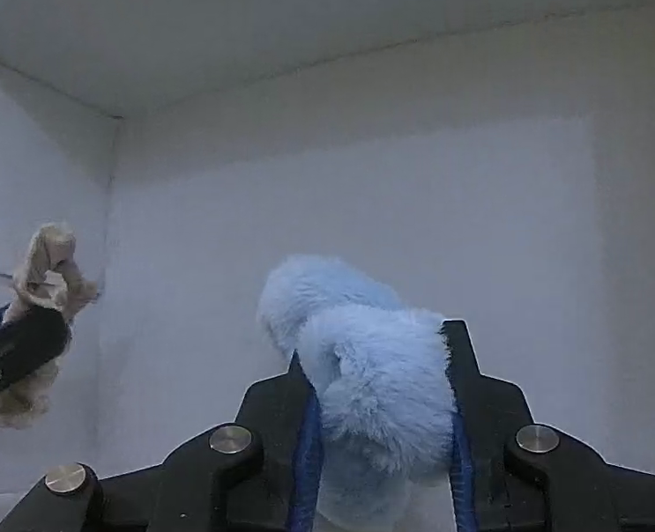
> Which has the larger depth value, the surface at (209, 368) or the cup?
Cup not visible.
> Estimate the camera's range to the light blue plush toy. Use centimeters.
9.3
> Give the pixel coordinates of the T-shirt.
Not in this picture.
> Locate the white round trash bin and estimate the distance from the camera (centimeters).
Not found.
